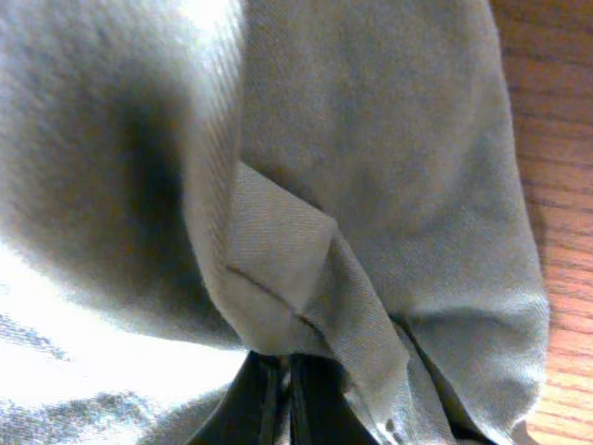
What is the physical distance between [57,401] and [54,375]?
1.1 cm

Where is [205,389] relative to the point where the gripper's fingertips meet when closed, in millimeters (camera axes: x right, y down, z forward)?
(-21, 11, 12)

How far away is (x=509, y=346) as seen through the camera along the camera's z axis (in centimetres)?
8.8

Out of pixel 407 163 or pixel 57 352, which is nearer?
pixel 407 163

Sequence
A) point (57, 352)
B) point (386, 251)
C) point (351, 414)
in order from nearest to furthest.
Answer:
point (351, 414), point (386, 251), point (57, 352)

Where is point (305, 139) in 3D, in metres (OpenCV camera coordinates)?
(0.002, -0.016, 0.075)

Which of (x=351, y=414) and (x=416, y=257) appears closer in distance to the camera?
(x=351, y=414)

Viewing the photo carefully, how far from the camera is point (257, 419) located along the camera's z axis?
0.059m

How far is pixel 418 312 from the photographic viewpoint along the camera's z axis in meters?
0.086

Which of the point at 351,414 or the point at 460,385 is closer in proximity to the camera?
the point at 351,414

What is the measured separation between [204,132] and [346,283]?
0.137 ft

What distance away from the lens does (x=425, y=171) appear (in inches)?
2.98

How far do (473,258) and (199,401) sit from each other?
8.0cm

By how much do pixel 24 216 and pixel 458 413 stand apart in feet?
0.356

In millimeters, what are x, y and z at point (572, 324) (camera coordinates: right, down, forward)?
(62, 23, 91)

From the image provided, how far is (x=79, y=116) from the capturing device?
81mm

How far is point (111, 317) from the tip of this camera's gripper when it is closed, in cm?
4.5

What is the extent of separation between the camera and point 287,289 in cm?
8.7

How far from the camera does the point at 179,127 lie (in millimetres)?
81

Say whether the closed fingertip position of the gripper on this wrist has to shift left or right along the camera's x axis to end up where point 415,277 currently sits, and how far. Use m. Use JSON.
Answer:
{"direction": "right", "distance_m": 0.027}

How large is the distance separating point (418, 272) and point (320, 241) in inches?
0.82

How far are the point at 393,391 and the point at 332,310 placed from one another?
0.082 feet

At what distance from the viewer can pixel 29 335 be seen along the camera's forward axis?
0.332 feet

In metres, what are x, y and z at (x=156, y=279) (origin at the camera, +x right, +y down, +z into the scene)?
(-0.034, 0.014, 0.097)

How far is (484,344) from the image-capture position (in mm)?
89

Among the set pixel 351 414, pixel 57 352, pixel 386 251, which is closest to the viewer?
pixel 351 414
